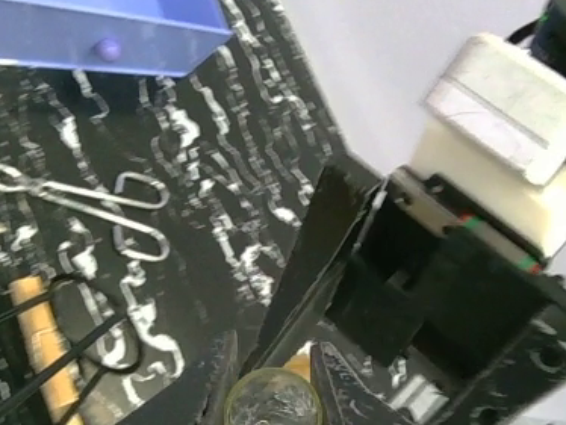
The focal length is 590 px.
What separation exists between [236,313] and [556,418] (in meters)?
0.506

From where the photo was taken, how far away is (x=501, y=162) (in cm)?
18.4

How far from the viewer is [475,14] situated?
0.714 meters

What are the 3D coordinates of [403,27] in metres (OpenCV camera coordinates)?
(0.151, -0.230, 0.767)

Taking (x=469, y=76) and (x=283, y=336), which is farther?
(x=283, y=336)

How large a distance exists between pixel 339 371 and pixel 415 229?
0.365 feet

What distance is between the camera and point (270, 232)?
23.93 inches

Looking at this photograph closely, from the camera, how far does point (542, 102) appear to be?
160 mm

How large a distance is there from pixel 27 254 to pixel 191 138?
8.35 inches

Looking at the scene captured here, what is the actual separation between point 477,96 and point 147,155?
0.405 metres

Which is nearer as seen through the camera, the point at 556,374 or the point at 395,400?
the point at 556,374

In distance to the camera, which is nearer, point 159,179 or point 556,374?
point 556,374

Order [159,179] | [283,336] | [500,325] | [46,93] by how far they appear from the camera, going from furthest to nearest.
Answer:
[159,179] → [46,93] → [283,336] → [500,325]

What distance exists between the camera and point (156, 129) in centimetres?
55.1

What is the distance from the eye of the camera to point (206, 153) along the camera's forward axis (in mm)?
586

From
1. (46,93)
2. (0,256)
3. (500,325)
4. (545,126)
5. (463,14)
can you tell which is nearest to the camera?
(545,126)

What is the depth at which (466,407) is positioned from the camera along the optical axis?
198mm

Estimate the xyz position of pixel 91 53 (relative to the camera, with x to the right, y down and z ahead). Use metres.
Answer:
(-0.157, -0.129, 0.500)

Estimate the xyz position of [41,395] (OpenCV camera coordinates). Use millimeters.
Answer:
(-161, 122, 381)

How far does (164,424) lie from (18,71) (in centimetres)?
45.2

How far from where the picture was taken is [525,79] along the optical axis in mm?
161

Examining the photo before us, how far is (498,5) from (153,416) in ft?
2.350

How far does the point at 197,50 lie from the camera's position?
1.850 ft
